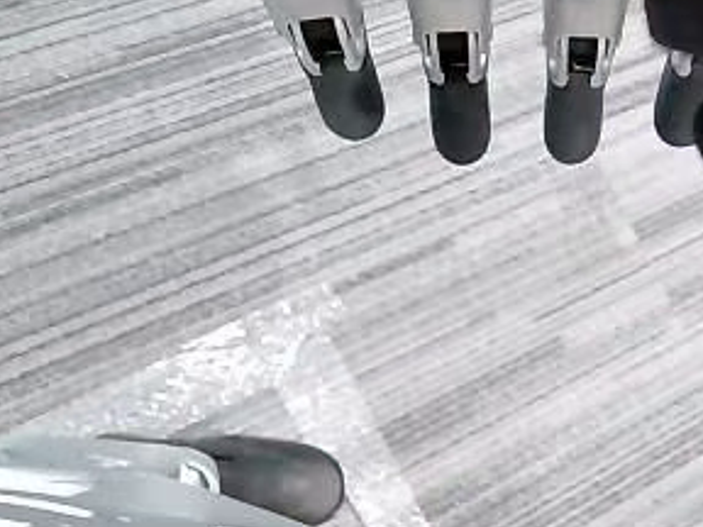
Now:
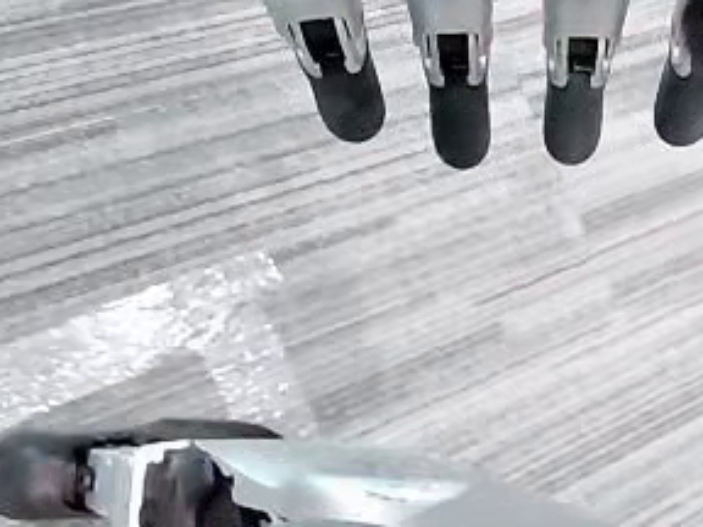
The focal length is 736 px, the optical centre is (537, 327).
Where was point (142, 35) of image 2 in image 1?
[198, 79]
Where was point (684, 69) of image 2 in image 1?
on the gripper
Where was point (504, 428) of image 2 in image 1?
[569, 441]
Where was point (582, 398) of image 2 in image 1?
[644, 407]
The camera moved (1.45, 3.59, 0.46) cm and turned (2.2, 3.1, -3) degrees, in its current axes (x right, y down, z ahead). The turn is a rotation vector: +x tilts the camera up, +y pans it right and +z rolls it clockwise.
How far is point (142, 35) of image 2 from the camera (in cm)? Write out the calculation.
Same point in image 1: (198, 79)
Lens distortion: small
Without the rotation = (198, 79) rotated by (-2.2, -3.1, 3) degrees = (166, 85)
Disparity in y = 85 - 35 = 50 px
Pixels from centre = 85 - 327 = -242 px
Depth = (focal length * move down - pixels from centre * move ahead) / disparity = (736 * 3.59 - (-242) * 0.46) / 50 = (2642.24 - (-111.32)) / 50 = 2753.56 / 50 = 55.1 cm
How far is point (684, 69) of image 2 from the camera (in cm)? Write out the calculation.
Same point in image 1: it moves with the camera, so can't triangulate
Depth by eye: about 16.8 cm
